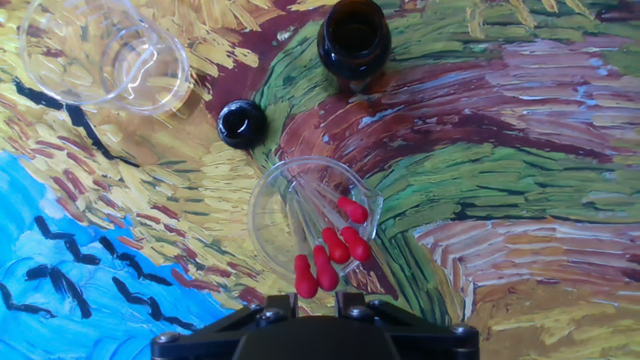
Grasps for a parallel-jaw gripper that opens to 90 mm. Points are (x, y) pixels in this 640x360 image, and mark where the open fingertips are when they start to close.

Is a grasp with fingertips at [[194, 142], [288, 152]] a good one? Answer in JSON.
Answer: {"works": false, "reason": "slips"}

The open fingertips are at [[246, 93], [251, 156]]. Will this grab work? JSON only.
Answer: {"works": true}

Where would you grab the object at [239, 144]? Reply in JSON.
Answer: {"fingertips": [[196, 123], [289, 129]]}

